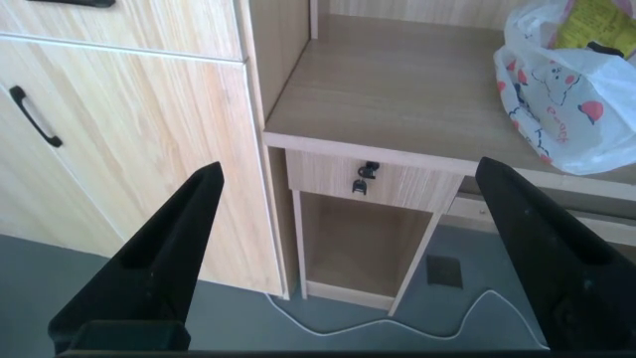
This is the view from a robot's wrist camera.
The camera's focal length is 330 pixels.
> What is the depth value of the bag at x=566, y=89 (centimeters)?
40.6 cm
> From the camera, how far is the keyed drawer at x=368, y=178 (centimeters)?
51.3 cm
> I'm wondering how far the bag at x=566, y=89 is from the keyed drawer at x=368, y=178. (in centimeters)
28.1 cm
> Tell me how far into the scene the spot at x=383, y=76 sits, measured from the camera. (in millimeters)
592 mm
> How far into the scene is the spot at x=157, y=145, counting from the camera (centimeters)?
55.2 cm
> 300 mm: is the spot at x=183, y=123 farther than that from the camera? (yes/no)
yes
